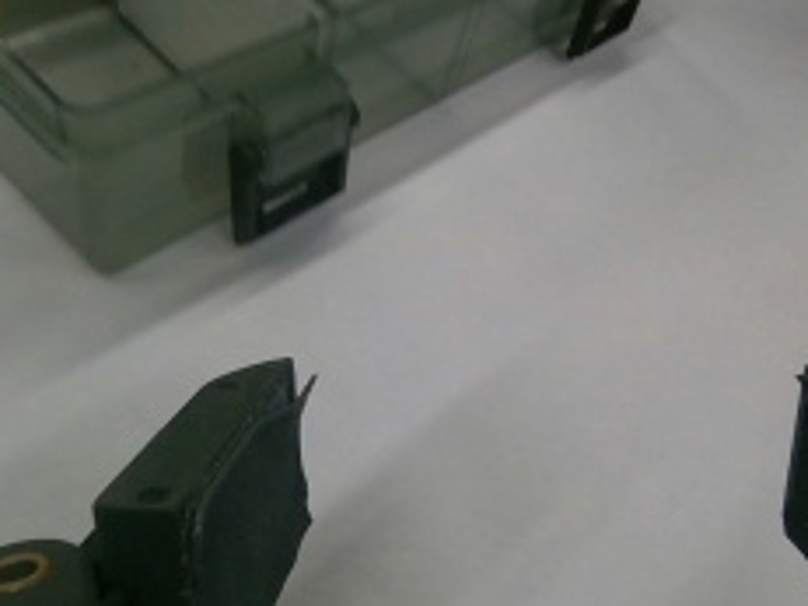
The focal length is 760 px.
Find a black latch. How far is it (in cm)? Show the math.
Pixel: (295, 120)
Endpoints: (231, 175), (356, 112)
Size in pixels = √((356 − 231)² + (175 − 112)²) = 140 px
True size ≈ 2.7 cm
Distance = focal length × true size ÷ size in pixels = 760 × 2.7 ÷ 140 = 14.7 cm
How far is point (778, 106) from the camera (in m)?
0.237
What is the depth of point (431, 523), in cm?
13.8
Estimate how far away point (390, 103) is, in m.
0.171
